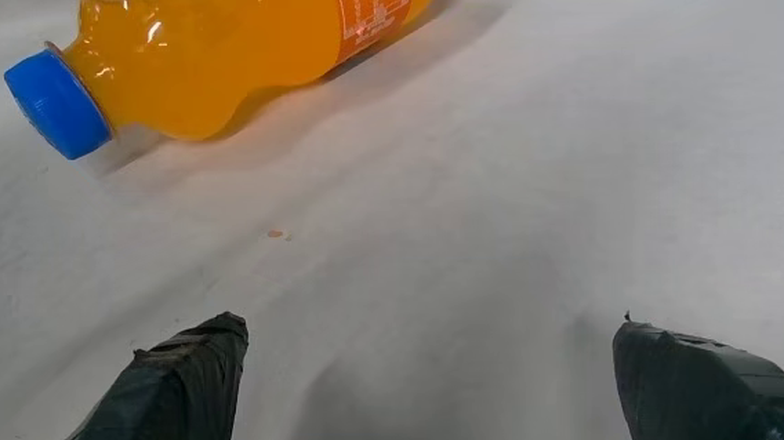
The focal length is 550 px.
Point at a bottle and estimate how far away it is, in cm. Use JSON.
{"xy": [240, 33], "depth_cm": 15.9}
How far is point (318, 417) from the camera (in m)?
0.115
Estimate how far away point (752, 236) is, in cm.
13.1
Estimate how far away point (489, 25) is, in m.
0.207
